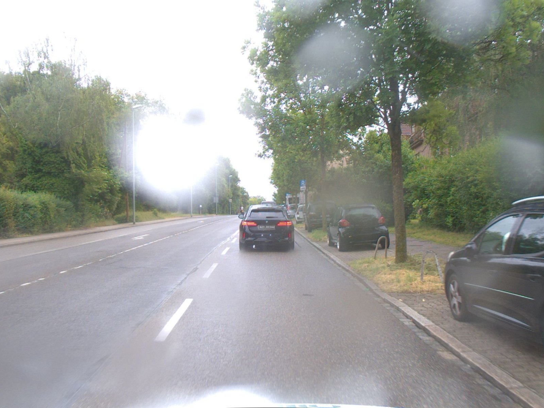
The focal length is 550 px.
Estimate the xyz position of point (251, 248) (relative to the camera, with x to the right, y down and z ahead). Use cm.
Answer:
(-65, 138, 1781)

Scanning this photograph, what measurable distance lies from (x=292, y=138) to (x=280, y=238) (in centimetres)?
782

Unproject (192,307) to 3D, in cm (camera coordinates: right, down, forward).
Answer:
(-122, 150, 838)

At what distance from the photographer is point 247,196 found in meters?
17.8

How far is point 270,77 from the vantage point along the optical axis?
14138mm

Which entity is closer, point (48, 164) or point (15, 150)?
point (48, 164)

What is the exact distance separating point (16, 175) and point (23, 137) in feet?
8.83

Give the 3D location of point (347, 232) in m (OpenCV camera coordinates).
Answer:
(2.45, 0.88, 17.80)

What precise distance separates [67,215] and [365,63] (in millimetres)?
30844

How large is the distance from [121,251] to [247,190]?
471cm

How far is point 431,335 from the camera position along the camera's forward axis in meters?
6.62

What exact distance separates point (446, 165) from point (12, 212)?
21.5 metres

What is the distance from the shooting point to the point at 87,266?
14.0 metres

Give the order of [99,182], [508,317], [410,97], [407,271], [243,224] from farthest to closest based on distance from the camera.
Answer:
[99,182] → [243,224] → [410,97] → [407,271] → [508,317]

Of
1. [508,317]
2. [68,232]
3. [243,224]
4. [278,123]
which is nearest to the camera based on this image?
[508,317]

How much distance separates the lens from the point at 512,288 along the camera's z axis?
5.65 meters

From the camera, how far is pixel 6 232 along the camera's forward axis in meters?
27.9

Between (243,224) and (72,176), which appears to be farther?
(72,176)

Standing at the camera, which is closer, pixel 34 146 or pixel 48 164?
pixel 48 164

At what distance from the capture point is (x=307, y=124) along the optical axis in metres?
24.0

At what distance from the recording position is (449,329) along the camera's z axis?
6637 mm

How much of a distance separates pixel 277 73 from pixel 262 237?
5.53 m

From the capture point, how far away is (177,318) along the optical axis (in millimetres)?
7428
